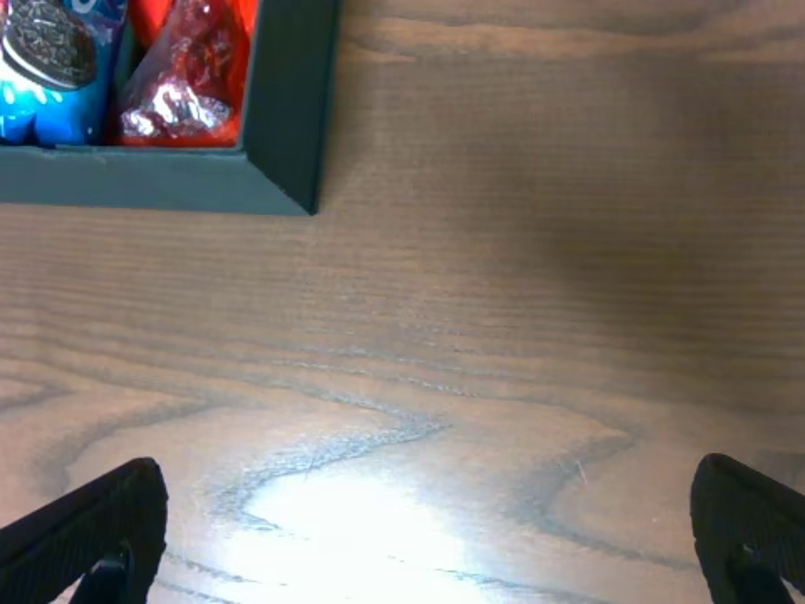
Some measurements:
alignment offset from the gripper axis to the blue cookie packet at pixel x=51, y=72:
Left 0.150 m; up 0.064 m.
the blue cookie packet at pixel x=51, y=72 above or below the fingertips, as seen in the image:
Above.
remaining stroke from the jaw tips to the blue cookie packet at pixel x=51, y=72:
0.162 m.
